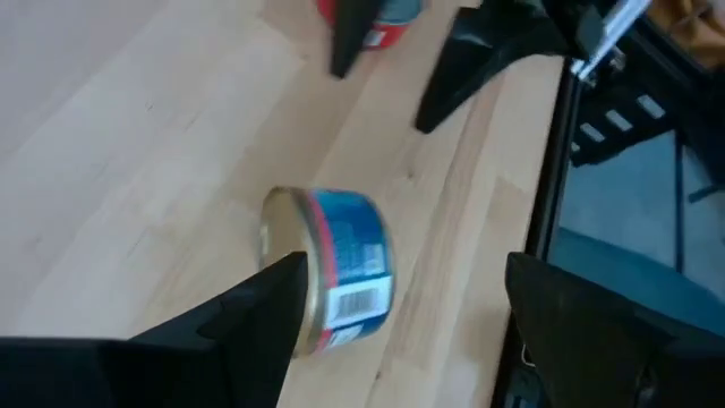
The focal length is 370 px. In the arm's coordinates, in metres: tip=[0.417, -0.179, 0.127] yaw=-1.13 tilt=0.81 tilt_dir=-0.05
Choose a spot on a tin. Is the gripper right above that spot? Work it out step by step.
Tin: pixel (325, 222)
Spot straight below the gripper: (339, 289)
Offset right in the image: about -0.007 m
Offset up in the image: about 0.028 m
Image right, in the arm's axes = (cos(yaw), sin(yaw)) = (cos(-1.13), sin(-1.13)) = (0.427, -0.904)
Image up, in the arm's axes = (-sin(yaw), cos(yaw)) = (0.904, 0.427)
Move = offset right * image right + offset up * image up = -0.007 * (0.427, -0.904) + 0.028 * (0.904, 0.427) = (0.022, 0.018) m
Target = tip + move = (0.417, -0.179) + (0.022, 0.018) = (0.439, -0.161) m
Distance to move = sqrt(0.022^2 + 0.018^2) = 0.028 m
Lined up (within 0.02 m)? 0.028 >= 0.02, so no
